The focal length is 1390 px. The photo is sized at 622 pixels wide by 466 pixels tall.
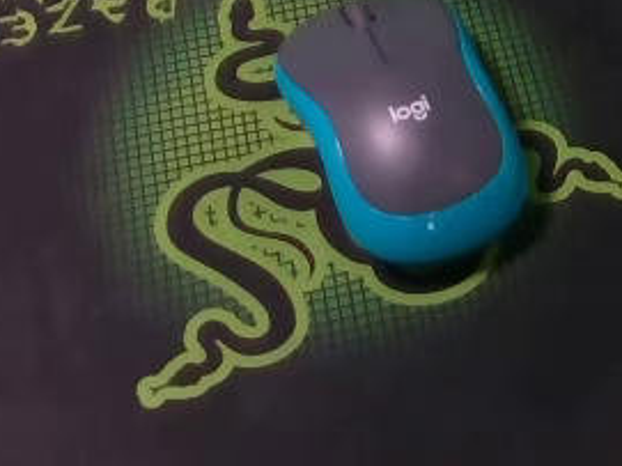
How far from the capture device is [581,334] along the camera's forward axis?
36.2 centimetres

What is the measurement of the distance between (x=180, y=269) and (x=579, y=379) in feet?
0.38

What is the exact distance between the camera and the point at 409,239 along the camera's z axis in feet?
1.19

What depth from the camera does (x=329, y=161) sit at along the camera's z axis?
0.37 metres

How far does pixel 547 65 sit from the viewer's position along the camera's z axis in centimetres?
40.6

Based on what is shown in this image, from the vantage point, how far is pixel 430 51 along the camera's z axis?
1.236ft

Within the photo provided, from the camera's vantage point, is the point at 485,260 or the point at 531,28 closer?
the point at 485,260

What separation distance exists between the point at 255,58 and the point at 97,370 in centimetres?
10.6

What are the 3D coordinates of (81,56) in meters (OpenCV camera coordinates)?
(-0.069, -0.054, 0.435)

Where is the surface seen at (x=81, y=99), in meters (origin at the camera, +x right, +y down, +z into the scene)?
(-0.068, -0.040, 0.427)

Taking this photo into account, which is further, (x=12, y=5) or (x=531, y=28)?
(x=12, y=5)

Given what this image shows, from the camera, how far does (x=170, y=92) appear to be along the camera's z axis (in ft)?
1.39

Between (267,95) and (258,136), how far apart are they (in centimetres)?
1.5

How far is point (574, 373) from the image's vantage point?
0.36 meters

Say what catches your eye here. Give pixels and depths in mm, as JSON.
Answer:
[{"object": "teal-blue mouse", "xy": [398, 125], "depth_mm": 361}]

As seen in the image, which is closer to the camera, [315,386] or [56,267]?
[315,386]

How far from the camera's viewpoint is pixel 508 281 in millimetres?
373
